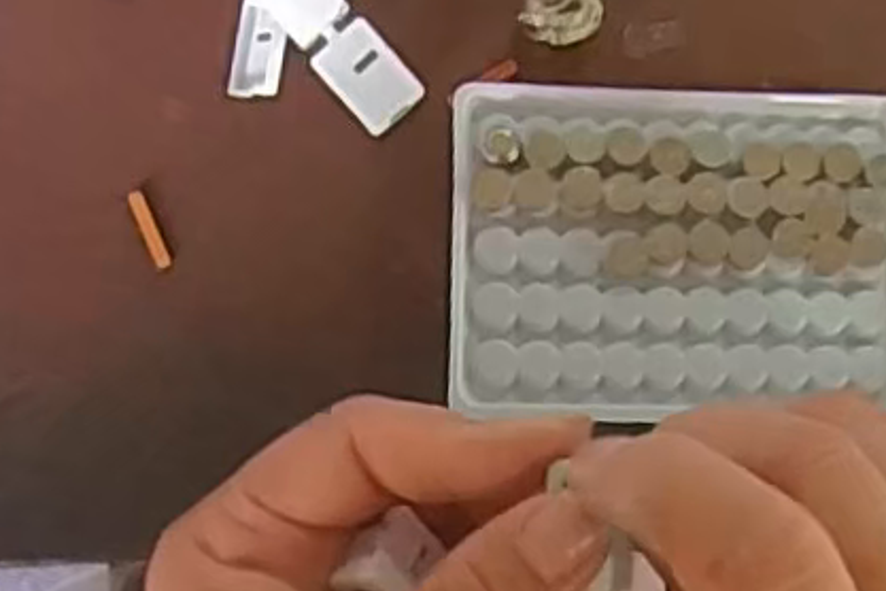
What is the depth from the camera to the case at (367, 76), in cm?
34.3
